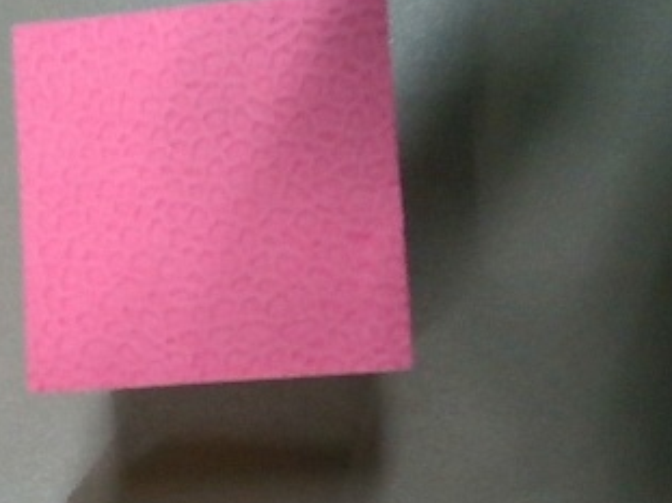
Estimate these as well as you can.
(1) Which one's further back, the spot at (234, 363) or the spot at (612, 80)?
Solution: the spot at (612, 80)
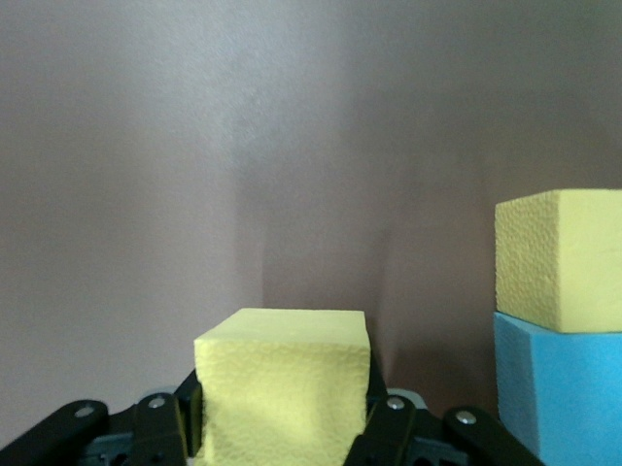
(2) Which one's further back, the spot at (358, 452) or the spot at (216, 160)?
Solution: the spot at (216, 160)
